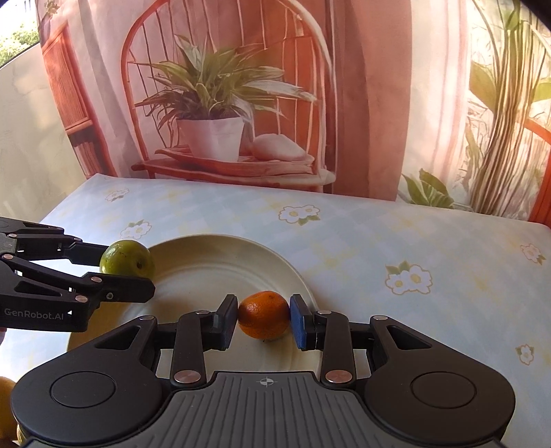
- Camera-to-point at column 274, row 271 range?
- Depth: 196 mm.
- How far off is the point at column 127, row 248 from whoever took this picture?
- Around 176 mm.
- What is the depth value of the point at column 89, row 61?
- The depth is 362 mm.
